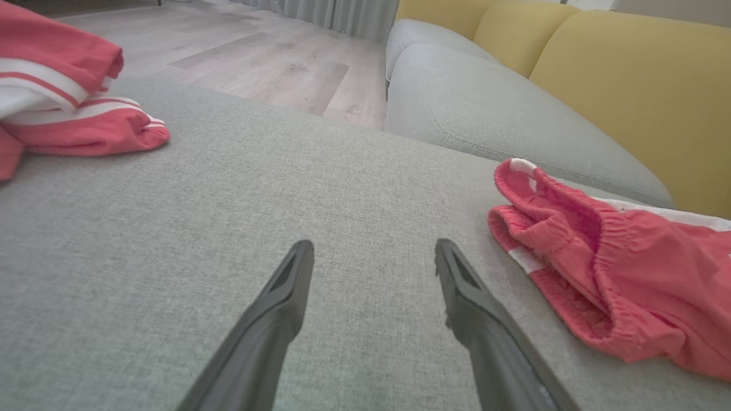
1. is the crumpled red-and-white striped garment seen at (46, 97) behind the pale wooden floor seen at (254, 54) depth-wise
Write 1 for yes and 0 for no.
0
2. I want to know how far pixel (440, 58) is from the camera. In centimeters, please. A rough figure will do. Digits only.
103
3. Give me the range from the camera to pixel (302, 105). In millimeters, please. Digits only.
1389
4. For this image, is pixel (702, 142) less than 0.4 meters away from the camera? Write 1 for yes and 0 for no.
0
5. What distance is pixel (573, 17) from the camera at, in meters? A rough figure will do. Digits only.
1.24
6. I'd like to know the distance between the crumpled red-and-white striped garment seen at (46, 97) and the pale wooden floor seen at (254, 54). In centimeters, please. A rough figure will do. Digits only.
191
